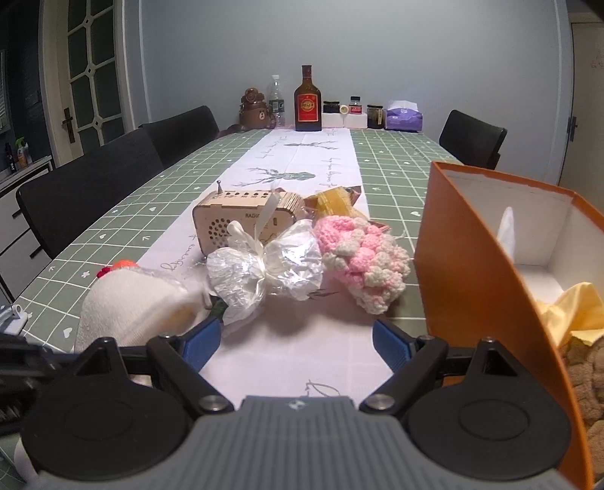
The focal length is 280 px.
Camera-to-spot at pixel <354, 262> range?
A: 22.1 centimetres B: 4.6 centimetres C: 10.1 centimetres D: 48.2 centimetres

A

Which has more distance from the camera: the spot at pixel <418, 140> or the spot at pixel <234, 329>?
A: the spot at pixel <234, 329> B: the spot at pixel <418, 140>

B

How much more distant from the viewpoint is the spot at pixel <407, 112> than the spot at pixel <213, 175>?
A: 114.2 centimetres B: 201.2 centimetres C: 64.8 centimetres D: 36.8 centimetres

D

